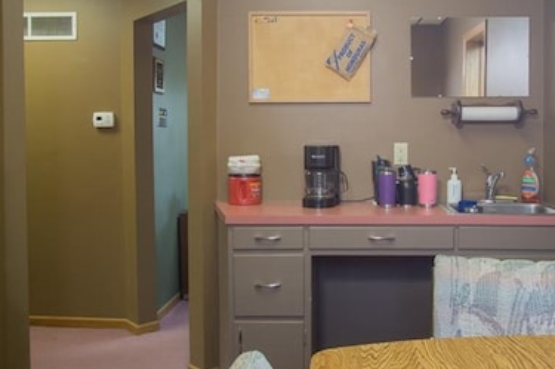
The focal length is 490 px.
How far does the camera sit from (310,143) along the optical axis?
2.75 m

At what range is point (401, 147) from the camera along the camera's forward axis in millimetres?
2660

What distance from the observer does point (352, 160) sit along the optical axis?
2.71 meters

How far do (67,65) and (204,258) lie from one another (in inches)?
71.4

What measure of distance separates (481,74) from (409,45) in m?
0.44

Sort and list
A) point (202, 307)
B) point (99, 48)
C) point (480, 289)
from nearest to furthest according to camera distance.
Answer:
point (480, 289) < point (202, 307) < point (99, 48)

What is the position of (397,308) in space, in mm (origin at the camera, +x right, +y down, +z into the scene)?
(674, 693, 2690)

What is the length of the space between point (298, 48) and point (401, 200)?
40.1 inches

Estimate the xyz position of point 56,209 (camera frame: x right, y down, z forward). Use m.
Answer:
(-1.51, 0.17, 3.71)

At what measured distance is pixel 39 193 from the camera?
12.2 feet

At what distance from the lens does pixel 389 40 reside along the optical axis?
2623 mm

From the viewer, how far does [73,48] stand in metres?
3.60

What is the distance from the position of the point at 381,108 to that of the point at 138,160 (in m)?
1.77

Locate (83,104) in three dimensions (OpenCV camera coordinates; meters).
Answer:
(-1.32, -0.56, 3.62)

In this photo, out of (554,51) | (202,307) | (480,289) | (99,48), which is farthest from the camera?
(99,48)

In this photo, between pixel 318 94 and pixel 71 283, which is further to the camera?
pixel 71 283

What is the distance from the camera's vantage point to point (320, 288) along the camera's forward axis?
9.03 feet

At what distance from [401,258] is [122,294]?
2.06 meters

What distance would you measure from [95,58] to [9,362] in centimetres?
205

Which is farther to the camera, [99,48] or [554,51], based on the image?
[99,48]

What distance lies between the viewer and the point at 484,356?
1128mm

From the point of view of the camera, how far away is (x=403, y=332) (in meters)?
2.69

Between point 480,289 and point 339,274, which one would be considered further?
point 339,274
